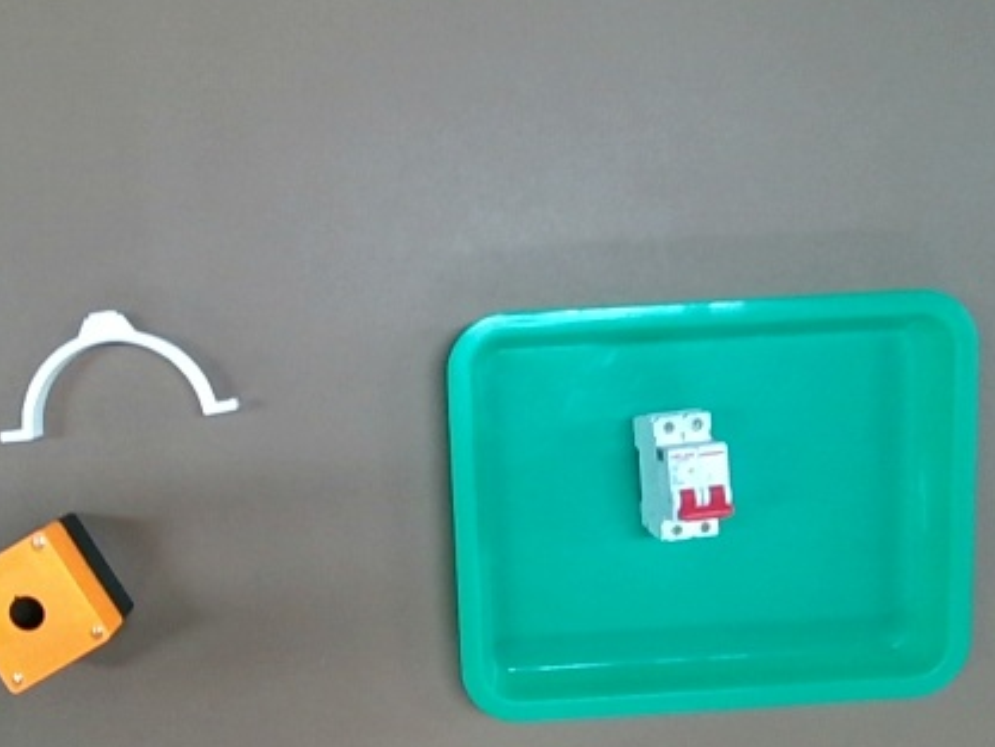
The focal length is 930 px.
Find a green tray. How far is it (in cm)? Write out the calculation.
Location: (831, 593)
Edge pixels: (453, 520), (972, 491)
Size in the image = sqrt((972 - 453)^2 + (520 - 491)^2) = 520 px
Physical size: about 33.5 cm
Depth = focal length * physical size / size in the image = 930 * 33.5 / 520 = 59.9 cm
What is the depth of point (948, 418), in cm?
58.6
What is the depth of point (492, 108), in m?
0.579
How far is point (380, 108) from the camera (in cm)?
57.8
